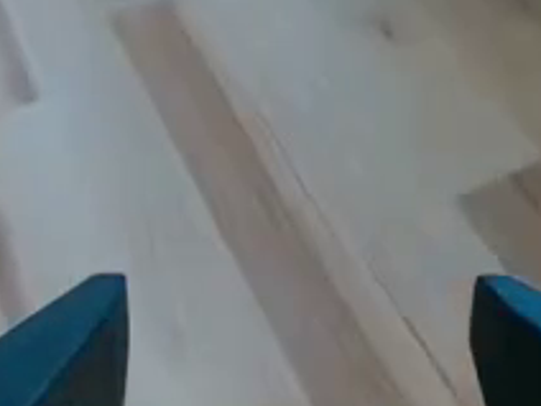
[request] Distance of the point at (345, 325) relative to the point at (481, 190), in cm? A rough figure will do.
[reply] 8 centimetres
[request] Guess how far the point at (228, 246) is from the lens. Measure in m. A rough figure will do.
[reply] 0.32 metres
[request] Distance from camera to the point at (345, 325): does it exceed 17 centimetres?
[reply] Yes
